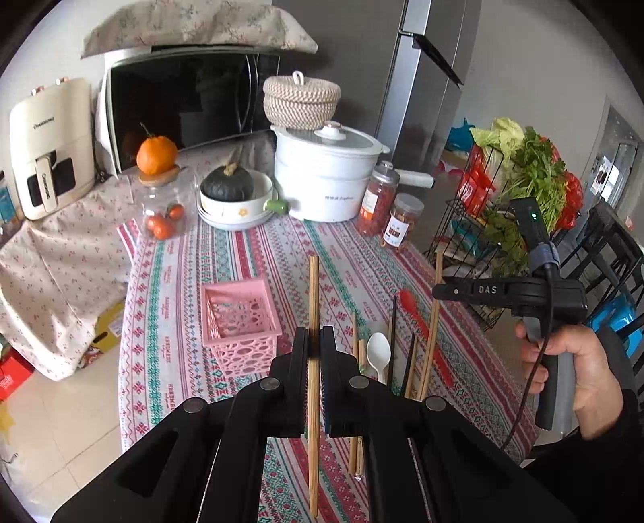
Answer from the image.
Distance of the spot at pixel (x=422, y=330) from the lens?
Approx. 37.7 centimeters
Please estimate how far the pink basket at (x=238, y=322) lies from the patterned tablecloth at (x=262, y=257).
Approx. 15.8 centimeters
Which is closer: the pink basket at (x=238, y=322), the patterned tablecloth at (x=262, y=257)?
The pink basket
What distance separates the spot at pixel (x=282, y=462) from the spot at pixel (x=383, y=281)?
Approx. 34.5 centimeters
